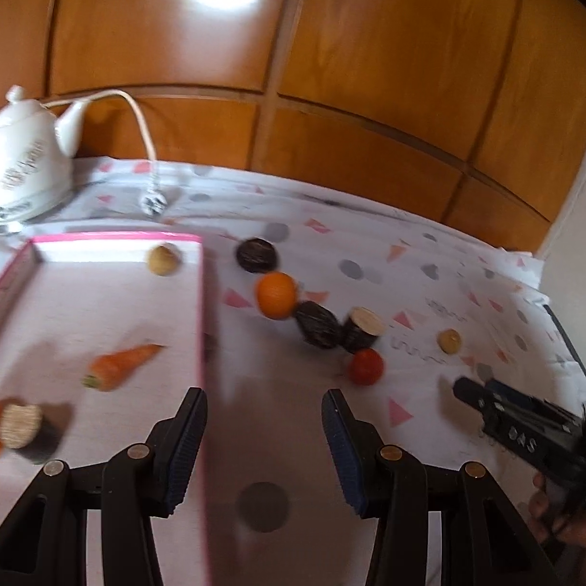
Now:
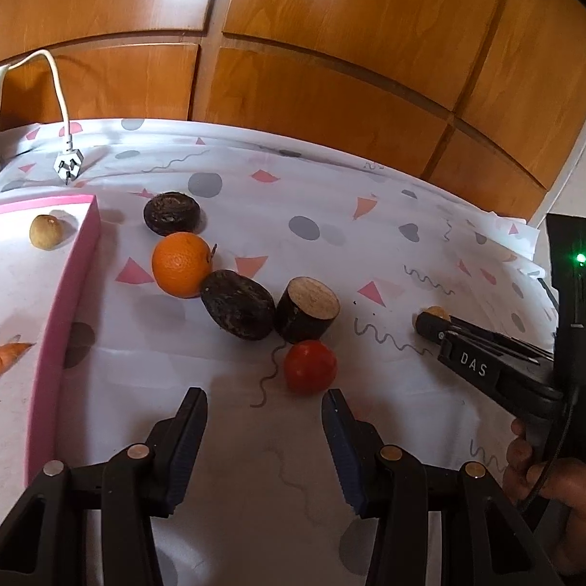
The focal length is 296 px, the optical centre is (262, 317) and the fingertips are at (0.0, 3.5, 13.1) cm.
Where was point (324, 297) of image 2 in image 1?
[373, 321]
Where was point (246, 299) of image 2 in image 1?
[327, 320]
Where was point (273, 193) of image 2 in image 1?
[327, 241]
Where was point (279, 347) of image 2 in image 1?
[345, 354]
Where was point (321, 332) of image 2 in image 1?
[371, 345]
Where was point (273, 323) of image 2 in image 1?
[341, 338]
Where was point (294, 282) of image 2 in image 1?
[354, 310]
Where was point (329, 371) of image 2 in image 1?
[379, 370]
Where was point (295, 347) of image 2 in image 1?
[356, 353]
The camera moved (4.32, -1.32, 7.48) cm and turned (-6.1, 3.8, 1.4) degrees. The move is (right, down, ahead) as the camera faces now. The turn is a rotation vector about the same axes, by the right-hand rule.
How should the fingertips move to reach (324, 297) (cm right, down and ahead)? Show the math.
Same point in image 1: (373, 321)
Lens distortion: too large to triangulate
Depth ~ 17.9 cm
Right of the camera = (x - centre x) * depth / focal length = (324 - 262) * 17.9 / 296 = 3.7 cm
Down from the camera = (y - centre y) * depth / focal length = (297 - 317) * 17.9 / 296 = -1.2 cm
From the fingertips = (right, down, depth) - fingertips = (3.7, -1.2, 17.9) - (0.0, 3.5, 13.1) = (3.7, -4.7, 4.8) cm
Between the fingers? no
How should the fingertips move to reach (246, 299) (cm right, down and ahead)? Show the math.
Same point in image 1: (327, 320)
Lens distortion: small
With the camera's turn undone = (327, 320) rotated by (6.1, -3.8, -1.4) degrees = (307, 287)
Disparity in x = 307 - 246 = 61 px
Pixels from centre = 307 - 262 = 45 px
Depth = (focal length * move right - pixels from centre * move ahead) / disparity = (296 * 4.32 - 45 * 7.48) / 61 = (1278.72 - 336.6) / 61 = 942.12 / 61 = 15.4 cm
Right of the camera = (x - centre x) * depth / focal length = (246 - 262) * 15.4 / 296 = -0.8 cm
Down from the camera = (y - centre y) * depth / focal length = (299 - 317) * 15.4 / 296 = -0.9 cm
From the fingertips = (right, down, depth) - fingertips = (-0.8, -0.9, 15.4) - (0.0, 3.5, 13.1) = (-0.8, -4.4, 2.3) cm
Between the fingers? no
